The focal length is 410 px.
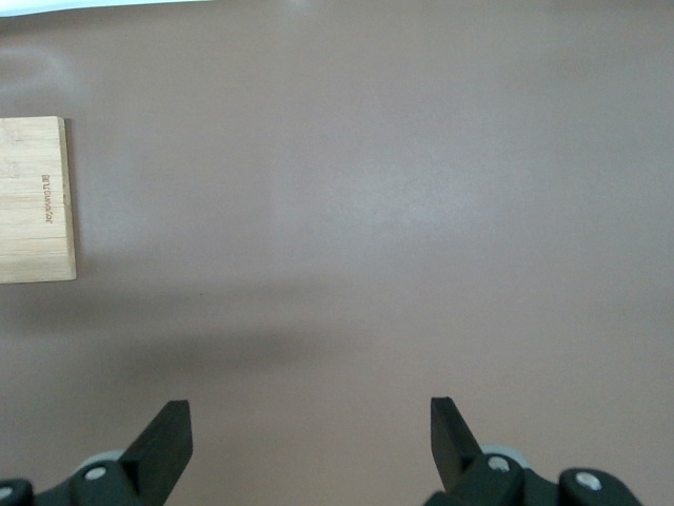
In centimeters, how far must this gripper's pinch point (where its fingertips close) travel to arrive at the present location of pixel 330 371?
46.1

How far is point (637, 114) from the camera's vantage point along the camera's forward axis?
1.926 ft

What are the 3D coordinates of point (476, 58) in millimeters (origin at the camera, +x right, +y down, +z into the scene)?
(198, -283, 584)

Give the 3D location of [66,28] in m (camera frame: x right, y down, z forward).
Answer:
(-0.393, -0.326, 0.583)

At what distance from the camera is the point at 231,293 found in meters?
0.604

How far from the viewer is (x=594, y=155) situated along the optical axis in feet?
1.938

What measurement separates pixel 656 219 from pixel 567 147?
0.172 m

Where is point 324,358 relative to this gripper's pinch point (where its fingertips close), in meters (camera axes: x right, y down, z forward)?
(-0.011, 0.096, 0.445)

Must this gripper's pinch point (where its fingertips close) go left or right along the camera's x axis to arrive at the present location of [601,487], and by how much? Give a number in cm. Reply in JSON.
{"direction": "right", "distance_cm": 7.1}

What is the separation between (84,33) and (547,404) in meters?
0.874

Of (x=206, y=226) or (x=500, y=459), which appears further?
(x=206, y=226)

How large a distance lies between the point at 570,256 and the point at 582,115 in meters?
0.206

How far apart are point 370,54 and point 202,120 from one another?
0.855 ft

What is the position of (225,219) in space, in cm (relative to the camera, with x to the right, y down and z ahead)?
(-16.7, -5.1, 59.8)

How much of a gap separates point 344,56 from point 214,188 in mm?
268

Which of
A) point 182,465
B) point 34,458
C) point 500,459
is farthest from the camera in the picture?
point 34,458

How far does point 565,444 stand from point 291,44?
0.722 metres

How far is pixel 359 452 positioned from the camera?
2.022 ft

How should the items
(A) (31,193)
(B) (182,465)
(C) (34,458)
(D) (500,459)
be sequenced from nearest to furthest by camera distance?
(D) (500,459)
(B) (182,465)
(A) (31,193)
(C) (34,458)

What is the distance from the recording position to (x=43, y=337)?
23.90 inches

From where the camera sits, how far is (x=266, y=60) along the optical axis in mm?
585

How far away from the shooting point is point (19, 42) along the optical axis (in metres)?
0.584

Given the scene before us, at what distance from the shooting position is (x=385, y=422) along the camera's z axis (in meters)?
0.614

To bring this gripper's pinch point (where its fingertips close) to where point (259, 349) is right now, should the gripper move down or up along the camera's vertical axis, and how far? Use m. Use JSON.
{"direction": "down", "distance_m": 0.082}

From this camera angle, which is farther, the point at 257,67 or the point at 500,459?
the point at 257,67

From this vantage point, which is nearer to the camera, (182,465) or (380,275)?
(182,465)

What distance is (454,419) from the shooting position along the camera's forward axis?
12.7 centimetres
